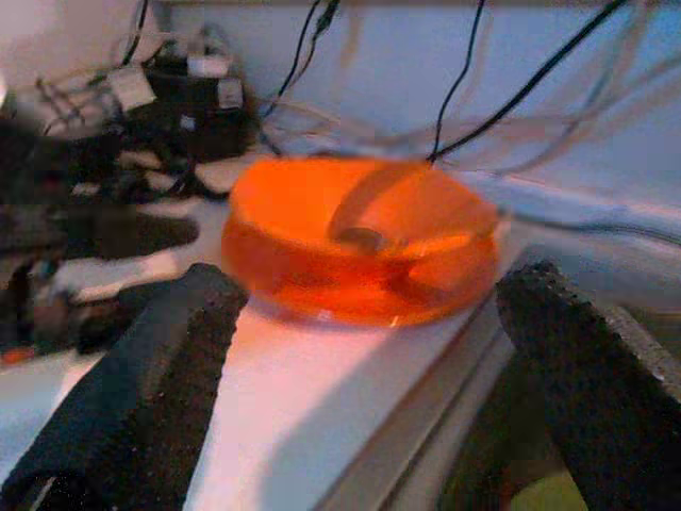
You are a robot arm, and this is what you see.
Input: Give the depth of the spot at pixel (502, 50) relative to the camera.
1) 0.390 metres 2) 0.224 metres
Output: 1)
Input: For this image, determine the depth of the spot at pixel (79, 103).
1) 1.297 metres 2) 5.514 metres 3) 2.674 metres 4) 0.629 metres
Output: 4)
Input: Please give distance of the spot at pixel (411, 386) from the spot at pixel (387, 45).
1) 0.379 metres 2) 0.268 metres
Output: 1)
